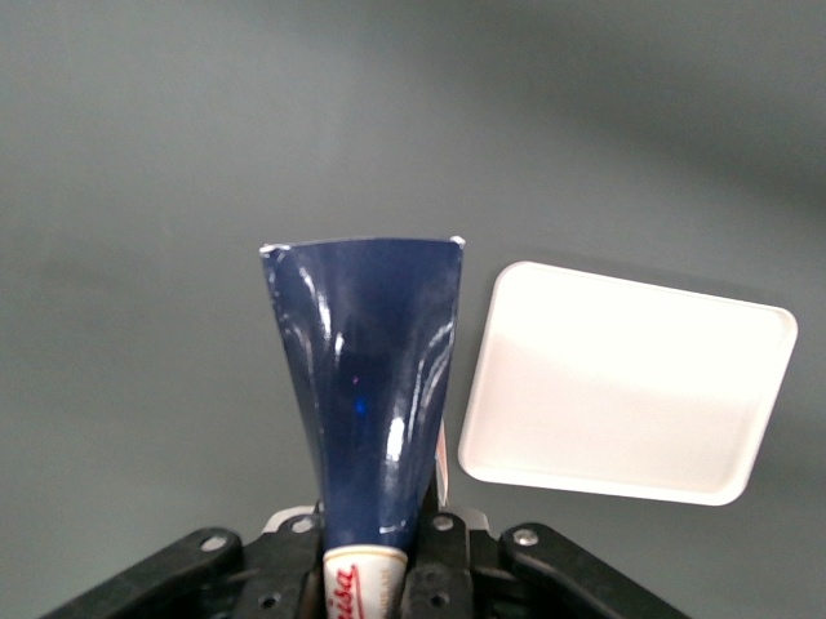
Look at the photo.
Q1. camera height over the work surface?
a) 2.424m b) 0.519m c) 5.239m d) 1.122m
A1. b

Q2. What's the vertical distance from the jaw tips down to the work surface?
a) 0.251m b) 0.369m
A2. b

